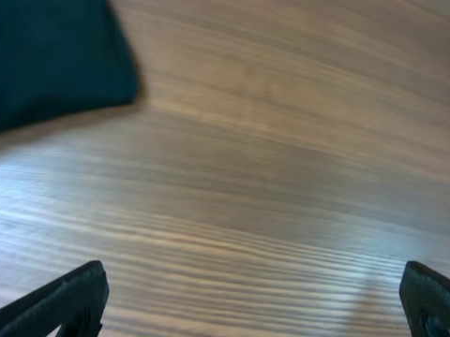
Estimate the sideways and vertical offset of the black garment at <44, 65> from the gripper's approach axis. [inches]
In the gripper frame, pointing the fingers straight at the black garment at <44, 65> calls for a shift of 7.8 in left and 1.4 in up.

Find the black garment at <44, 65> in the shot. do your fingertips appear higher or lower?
The fingertips are lower in the shot.

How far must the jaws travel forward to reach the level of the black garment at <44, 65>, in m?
Along the gripper's pointing direction, the black garment at <44, 65> lies ahead of the fingertips by 0.224 m.

